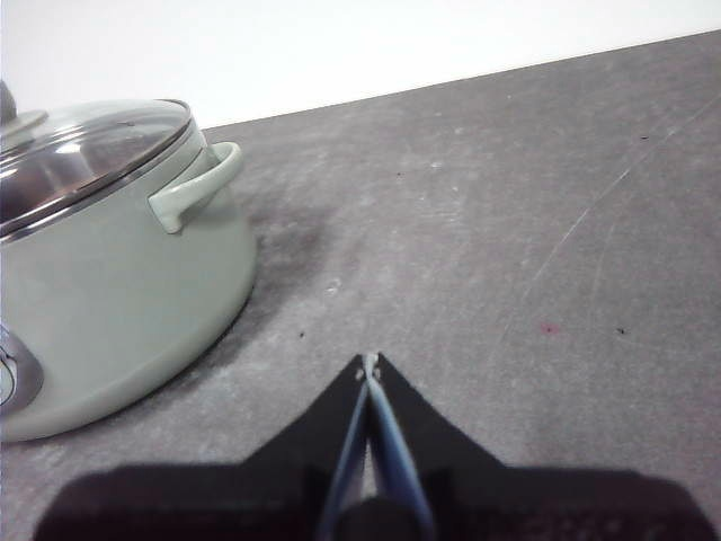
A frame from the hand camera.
1. From where this photo was taken, how far away is the point at [686, 379] (millimetres)? Digits only.
245
2. Is the point at [264, 455] nearer the camera than the point at [577, 20], or is it the reverse?
point at [264, 455]
3. Compute the norm of the vector from the point at [526, 185] to the point at [686, 379]. (in millimetres) Digits only.
228
4. Range to the point at [379, 437] (millimetres)? Digits only.
106
5. Which one is less deep in the scene, the point at [38, 269] or the point at [526, 185]?
point at [38, 269]
